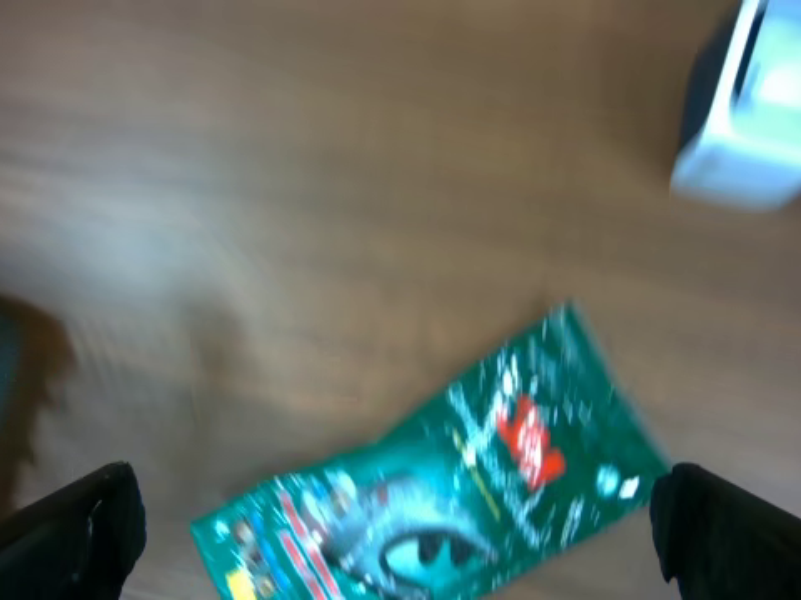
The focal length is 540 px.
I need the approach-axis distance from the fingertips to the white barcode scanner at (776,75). 31.1cm
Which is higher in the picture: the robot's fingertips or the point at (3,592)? the robot's fingertips
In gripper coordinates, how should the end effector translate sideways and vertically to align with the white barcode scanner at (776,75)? 24.4cm to the right and 5.1cm up
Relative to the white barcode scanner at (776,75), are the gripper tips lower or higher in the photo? lower
